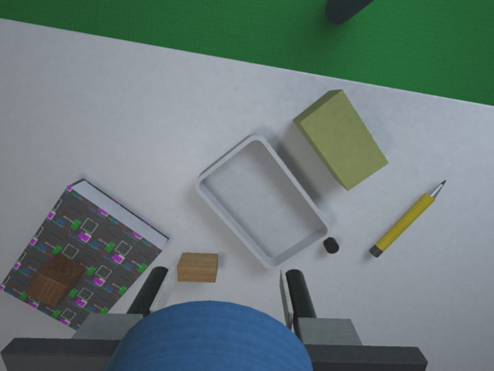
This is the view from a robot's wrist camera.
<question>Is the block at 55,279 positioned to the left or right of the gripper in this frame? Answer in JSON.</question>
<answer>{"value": "left"}</answer>
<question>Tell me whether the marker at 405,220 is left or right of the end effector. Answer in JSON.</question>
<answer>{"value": "right"}</answer>
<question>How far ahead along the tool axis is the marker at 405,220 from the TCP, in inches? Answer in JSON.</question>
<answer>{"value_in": 7.9}</answer>
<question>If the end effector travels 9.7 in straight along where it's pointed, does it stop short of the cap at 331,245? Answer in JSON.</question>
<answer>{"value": false}</answer>
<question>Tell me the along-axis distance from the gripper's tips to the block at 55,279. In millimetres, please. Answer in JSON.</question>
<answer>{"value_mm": 139}</answer>
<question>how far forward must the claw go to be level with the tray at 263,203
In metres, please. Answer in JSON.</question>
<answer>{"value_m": 0.207}</answer>
